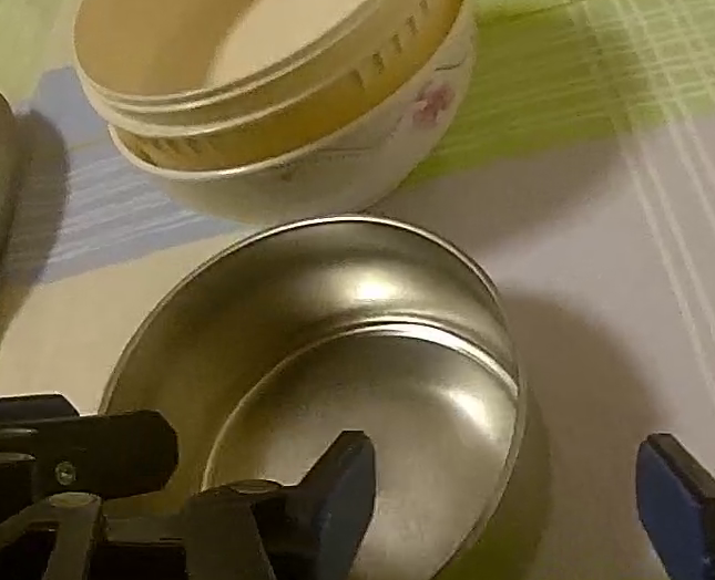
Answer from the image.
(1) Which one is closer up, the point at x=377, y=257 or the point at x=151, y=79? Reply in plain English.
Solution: The point at x=377, y=257 is closer to the camera.
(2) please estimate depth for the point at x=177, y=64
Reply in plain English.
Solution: That's 27.6 cm.
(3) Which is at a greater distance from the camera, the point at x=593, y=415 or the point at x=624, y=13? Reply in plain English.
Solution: The more distant is the point at x=624, y=13.
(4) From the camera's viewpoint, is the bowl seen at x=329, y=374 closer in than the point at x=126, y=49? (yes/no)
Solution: Yes.
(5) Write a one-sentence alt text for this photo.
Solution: A robot gripper reaches over a shiny metal bowl on a patterned cloth, with a stack of pale bowls behind it.
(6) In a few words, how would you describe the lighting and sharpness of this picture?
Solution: Dim, yellowish light; slightly soft and grainy
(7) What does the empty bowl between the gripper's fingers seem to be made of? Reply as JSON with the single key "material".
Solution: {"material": "metal"}
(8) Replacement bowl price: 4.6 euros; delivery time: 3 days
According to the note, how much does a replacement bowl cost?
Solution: A replacement bowl costs 4.6 euros.
